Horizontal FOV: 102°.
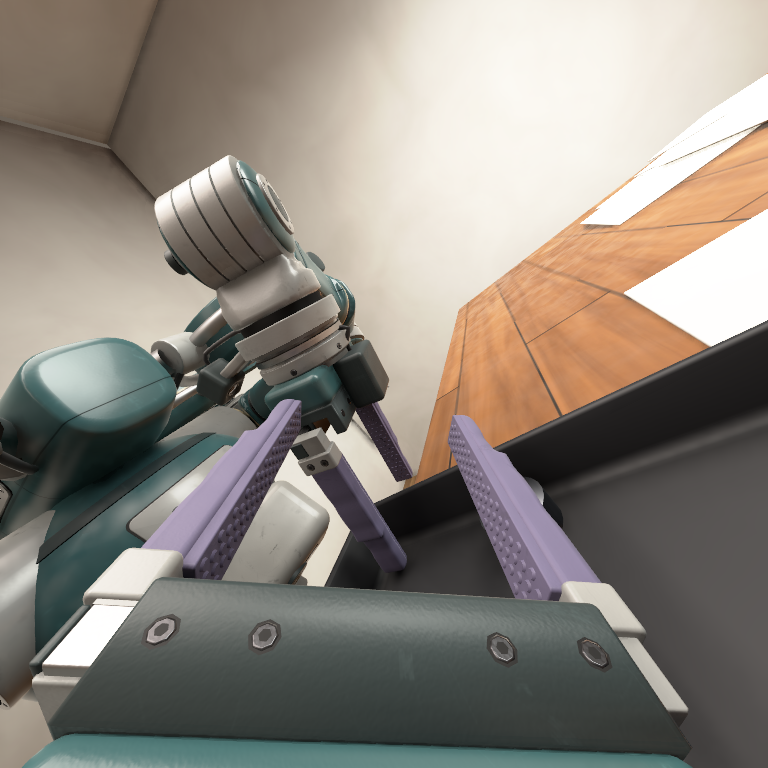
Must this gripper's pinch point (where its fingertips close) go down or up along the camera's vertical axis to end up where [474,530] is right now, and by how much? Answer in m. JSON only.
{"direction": "down", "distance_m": 0.076}

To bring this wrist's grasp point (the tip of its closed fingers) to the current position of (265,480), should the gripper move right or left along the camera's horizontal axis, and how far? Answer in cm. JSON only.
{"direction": "left", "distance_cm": 3.9}

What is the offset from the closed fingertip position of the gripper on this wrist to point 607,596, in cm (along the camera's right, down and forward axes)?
(5.4, 2.7, -9.8)

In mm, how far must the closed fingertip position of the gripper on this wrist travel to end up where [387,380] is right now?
57

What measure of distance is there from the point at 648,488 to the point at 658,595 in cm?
5.0

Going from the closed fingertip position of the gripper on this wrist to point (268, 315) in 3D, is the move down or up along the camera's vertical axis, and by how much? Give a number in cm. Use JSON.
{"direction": "up", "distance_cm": 5.9}

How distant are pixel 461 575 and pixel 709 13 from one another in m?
1.81

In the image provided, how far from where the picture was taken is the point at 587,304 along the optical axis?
0.39 metres

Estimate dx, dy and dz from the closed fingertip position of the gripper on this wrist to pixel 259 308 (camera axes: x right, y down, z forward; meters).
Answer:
(-0.065, -0.063, 0.005)

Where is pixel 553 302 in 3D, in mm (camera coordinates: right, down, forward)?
(265, -128, 482)

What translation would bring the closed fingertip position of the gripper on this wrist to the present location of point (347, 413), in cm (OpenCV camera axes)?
(-1.9, -0.2, 2.5)

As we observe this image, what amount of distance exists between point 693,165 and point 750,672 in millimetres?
780

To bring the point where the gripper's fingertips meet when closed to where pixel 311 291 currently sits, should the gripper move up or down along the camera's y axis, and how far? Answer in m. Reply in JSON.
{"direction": "up", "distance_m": 0.076}

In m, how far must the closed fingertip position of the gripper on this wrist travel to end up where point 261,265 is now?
0.11

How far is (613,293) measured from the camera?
360mm

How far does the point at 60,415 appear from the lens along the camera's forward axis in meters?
0.24

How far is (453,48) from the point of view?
1168 millimetres

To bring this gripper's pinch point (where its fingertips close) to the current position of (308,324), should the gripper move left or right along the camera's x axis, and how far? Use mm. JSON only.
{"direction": "left", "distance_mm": 39}

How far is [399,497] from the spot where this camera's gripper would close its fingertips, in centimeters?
8.8

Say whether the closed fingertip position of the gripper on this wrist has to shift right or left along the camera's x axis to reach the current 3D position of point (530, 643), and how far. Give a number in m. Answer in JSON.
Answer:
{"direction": "right", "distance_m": 0.028}
